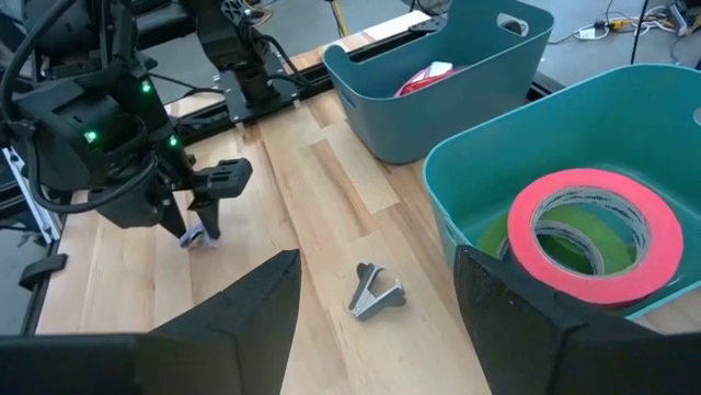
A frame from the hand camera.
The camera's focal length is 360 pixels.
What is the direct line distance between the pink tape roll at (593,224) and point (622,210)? 0.025 m
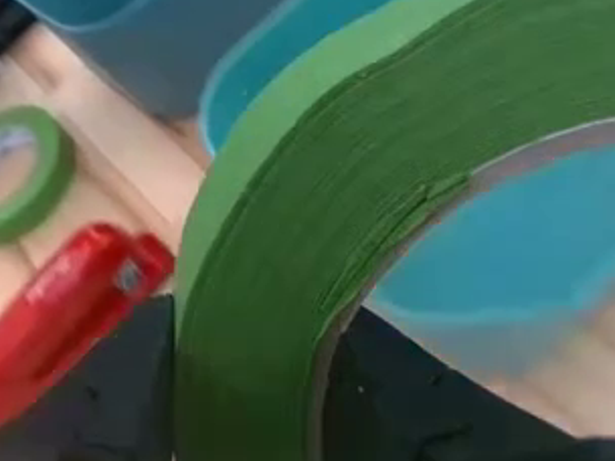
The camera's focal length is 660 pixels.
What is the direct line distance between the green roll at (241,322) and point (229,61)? 0.266 m
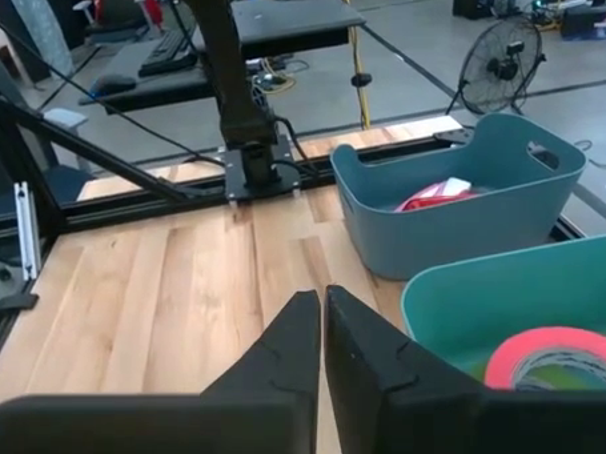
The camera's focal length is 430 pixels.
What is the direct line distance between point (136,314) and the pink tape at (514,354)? 0.429 m
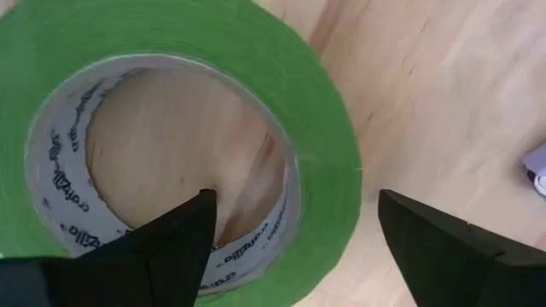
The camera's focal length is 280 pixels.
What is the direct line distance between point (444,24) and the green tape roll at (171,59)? 0.091 m
